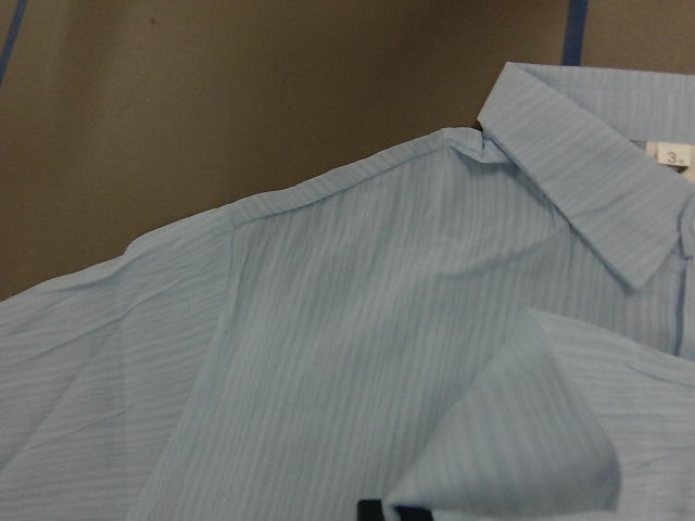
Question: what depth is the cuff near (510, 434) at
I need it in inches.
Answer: 7.3in

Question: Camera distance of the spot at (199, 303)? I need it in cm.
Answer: 30.0cm

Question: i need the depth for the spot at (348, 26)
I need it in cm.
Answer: 31.7cm

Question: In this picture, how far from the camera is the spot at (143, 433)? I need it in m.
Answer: 0.291m

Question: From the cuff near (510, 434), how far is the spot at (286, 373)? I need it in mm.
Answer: 134mm

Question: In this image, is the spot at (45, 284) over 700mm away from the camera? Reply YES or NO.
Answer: NO

